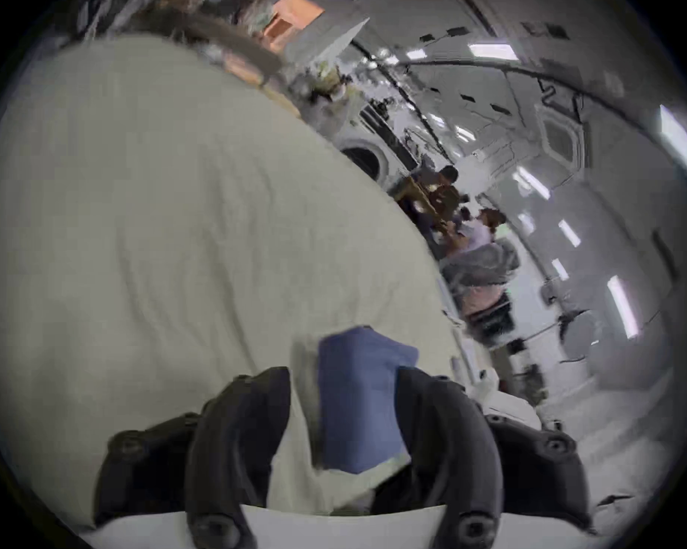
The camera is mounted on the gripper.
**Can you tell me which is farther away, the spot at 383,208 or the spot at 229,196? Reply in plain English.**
My answer is the spot at 383,208.

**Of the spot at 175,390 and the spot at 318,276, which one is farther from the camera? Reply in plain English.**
It's the spot at 318,276.

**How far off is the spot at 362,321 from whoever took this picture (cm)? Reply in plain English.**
I'd estimate 31.5 cm.

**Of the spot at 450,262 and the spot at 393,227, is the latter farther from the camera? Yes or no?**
No

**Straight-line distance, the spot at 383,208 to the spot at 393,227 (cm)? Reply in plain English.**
The distance is about 11.8 cm.

